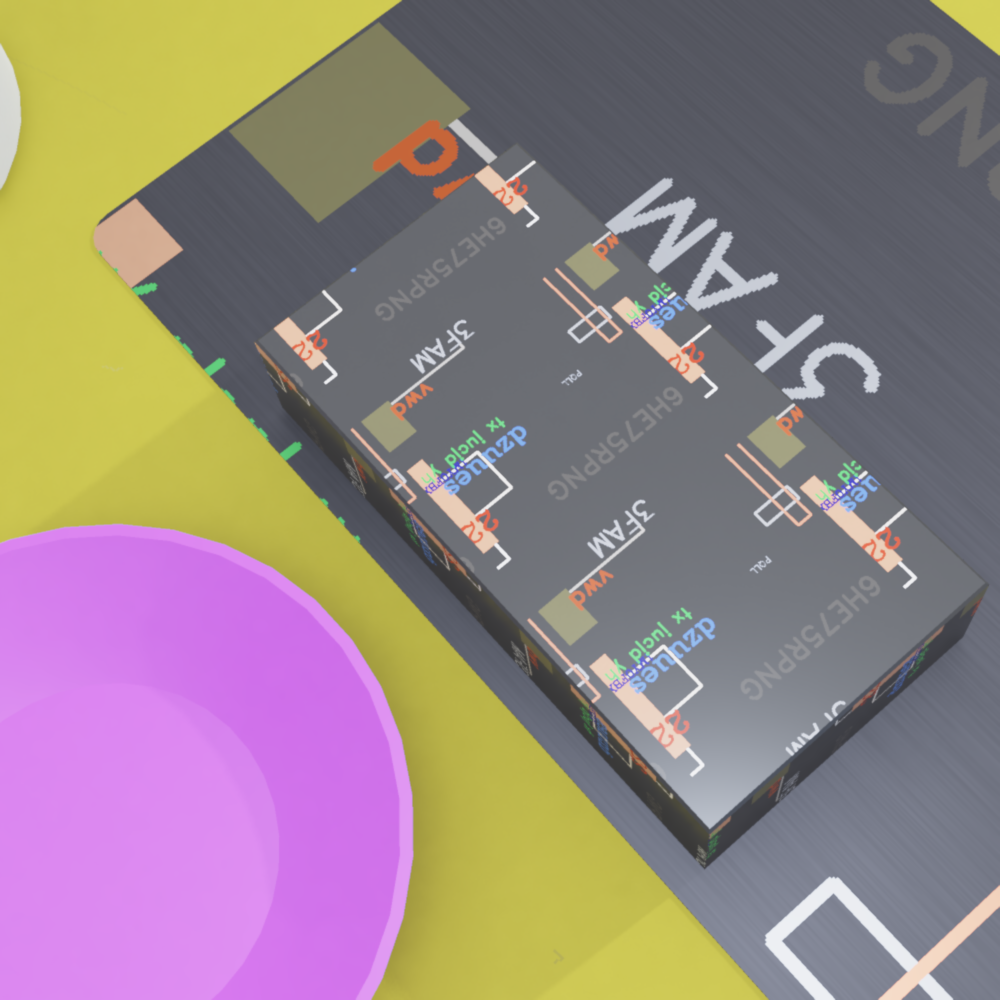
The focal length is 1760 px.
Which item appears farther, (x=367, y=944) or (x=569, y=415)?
(x=569, y=415)

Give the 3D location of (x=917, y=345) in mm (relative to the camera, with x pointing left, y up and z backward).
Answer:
(-112, 41, -471)

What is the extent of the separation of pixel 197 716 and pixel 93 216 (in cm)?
15.7

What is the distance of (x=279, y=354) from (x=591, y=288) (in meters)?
0.08

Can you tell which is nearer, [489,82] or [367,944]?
[367,944]

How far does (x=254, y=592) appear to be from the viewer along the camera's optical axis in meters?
0.43

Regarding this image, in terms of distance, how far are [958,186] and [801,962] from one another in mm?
218

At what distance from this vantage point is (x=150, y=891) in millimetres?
425

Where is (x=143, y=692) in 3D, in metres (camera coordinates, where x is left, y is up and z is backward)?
(0.090, -0.049, -0.445)

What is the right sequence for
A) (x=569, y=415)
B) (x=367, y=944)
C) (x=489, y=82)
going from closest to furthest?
(x=367, y=944)
(x=569, y=415)
(x=489, y=82)

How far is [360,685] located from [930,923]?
14.5 cm

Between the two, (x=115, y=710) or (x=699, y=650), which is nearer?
(x=699, y=650)

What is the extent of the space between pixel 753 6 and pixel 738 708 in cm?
23.0

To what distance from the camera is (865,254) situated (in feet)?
1.58

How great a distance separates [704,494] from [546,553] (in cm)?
4.0

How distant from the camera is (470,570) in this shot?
0.41 m

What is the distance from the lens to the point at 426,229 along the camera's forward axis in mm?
452

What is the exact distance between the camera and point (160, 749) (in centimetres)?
43.9

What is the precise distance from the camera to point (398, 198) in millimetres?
502

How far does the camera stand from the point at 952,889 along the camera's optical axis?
0.41 meters

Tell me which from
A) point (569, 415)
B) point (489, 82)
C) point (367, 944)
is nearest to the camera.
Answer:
point (367, 944)

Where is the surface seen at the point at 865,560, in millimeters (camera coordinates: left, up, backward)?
(-84, -14, -407)

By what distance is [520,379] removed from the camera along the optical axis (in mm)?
432
